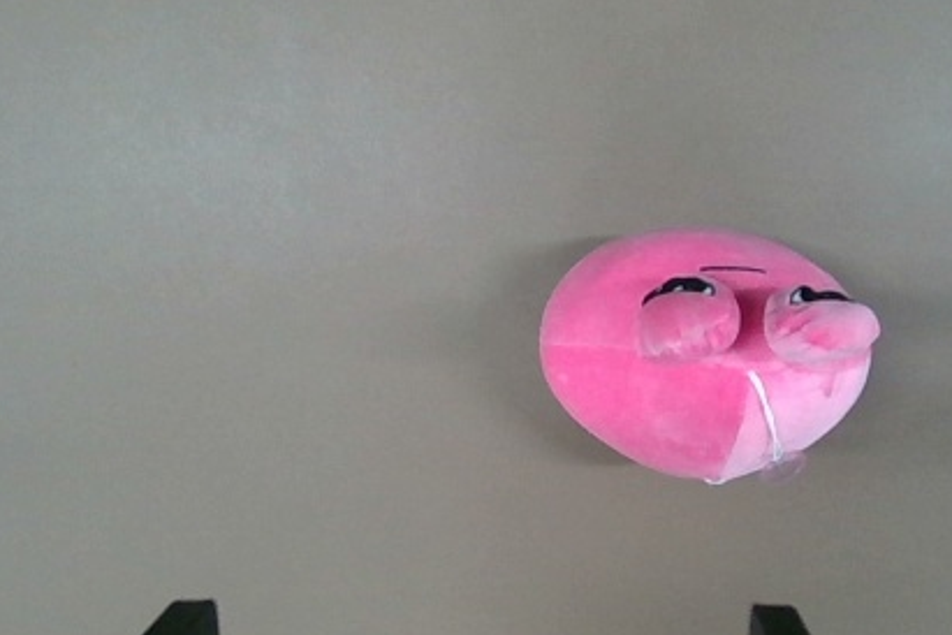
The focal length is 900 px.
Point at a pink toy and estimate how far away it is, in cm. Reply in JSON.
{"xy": [705, 348], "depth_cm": 42.6}
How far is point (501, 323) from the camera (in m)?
0.60
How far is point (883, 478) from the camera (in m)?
0.61
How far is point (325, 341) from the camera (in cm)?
60.4
